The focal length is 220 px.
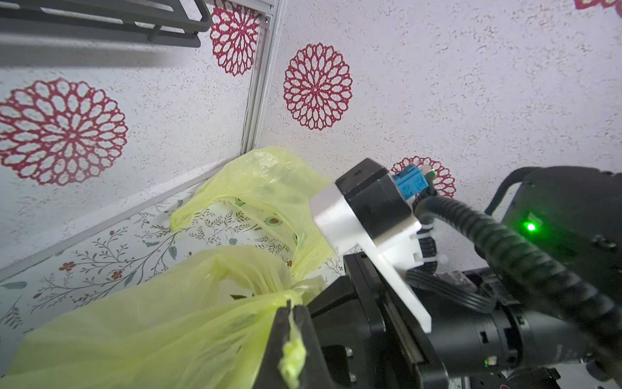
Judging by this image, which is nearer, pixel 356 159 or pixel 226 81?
pixel 226 81

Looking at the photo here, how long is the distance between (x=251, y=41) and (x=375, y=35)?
1.019 feet

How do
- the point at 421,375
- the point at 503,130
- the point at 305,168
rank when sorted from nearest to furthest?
the point at 421,375 → the point at 503,130 → the point at 305,168

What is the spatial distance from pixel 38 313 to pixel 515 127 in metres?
0.871

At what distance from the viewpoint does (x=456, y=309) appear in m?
0.141

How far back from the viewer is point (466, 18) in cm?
44.4

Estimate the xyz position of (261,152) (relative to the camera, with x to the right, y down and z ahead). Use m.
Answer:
(-0.149, -0.117, 0.649)

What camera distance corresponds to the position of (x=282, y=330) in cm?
7.7

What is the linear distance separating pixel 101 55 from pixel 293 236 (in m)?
0.462

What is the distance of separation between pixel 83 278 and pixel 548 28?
0.876 m

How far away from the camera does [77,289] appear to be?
1.069 feet

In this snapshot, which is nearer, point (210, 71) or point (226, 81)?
point (210, 71)

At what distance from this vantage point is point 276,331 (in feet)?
0.251

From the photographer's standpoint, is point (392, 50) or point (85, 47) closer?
point (85, 47)

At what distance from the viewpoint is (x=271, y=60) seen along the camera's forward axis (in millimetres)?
621

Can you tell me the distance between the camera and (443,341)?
13.0 centimetres

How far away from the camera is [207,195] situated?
0.522 m

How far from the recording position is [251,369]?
0.161m

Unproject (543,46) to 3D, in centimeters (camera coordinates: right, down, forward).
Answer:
(41.1, -24.6, 42.0)

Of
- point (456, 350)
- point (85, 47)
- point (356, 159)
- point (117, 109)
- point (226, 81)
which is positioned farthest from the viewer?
point (356, 159)

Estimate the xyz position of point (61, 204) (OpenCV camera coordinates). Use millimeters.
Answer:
(-433, 16, 359)

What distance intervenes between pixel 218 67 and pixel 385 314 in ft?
1.934

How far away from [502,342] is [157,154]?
1.969 feet
